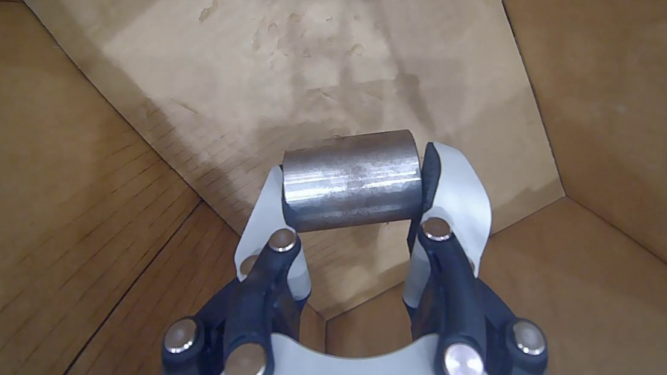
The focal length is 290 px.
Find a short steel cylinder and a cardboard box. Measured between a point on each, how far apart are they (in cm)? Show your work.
Short steel cylinder: at (346, 196), depth ≈ 10.3 cm
Cardboard box: at (623, 15), depth ≈ 9.5 cm
Gap across the image ≈ 11.8 cm
Depth gap = 10.3 − 9.5 = 0.8 cm
Straight-line distance = √(gap across the image² + depth gap²) = √(11.8² + 0.8²) = 11.8 cm
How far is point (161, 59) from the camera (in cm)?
15.4
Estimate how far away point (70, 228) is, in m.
0.11
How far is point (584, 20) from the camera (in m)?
0.11
